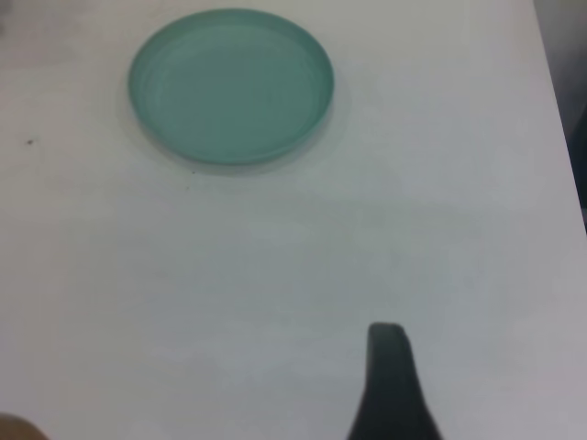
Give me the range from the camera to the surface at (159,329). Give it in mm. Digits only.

449

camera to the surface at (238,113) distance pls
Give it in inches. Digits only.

21.8

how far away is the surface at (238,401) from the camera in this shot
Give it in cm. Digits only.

42.4

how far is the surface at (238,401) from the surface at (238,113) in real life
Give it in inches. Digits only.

10.9

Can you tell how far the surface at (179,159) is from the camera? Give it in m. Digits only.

0.535

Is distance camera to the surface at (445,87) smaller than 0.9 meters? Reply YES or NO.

YES

